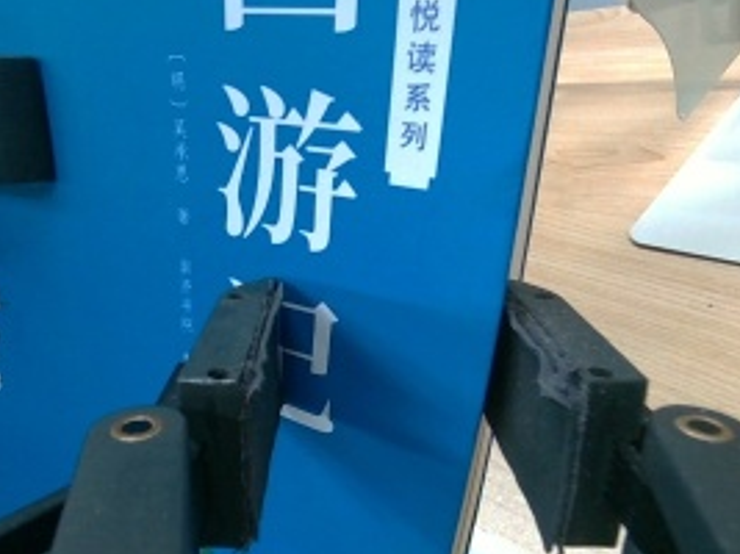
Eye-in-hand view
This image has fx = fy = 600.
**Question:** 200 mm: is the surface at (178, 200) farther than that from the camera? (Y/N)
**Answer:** N

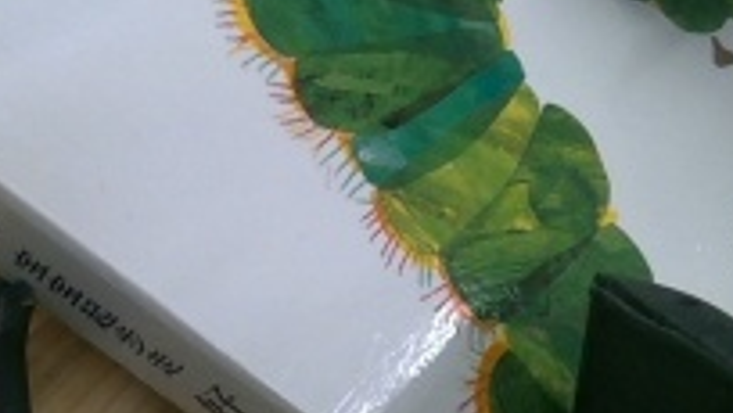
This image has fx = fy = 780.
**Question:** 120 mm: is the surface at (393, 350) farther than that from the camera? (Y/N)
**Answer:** N

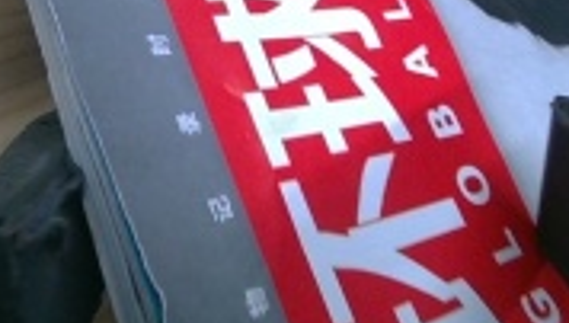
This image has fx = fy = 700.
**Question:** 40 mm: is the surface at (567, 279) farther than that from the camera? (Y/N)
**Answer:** Y

